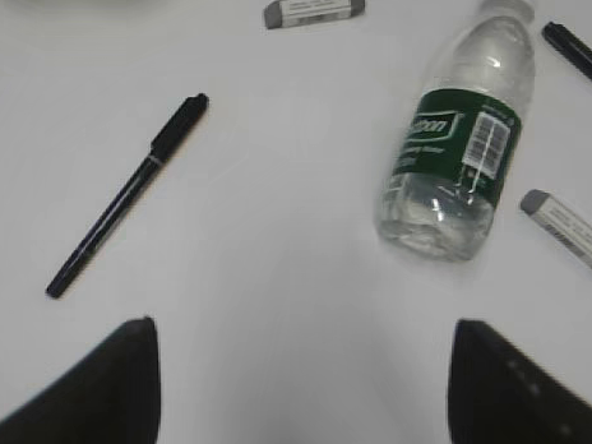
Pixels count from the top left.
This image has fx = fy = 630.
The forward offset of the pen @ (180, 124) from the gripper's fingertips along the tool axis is 0.258 metres.
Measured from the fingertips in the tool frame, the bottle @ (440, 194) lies 0.072 metres to the right, 0.038 metres down and 0.199 metres forward.
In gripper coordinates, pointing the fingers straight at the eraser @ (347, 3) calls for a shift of 0.032 metres to the right and 0.047 metres up.
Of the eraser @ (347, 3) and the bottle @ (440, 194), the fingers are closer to the bottle.
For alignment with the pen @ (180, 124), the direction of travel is left.
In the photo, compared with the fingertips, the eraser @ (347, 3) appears higher.
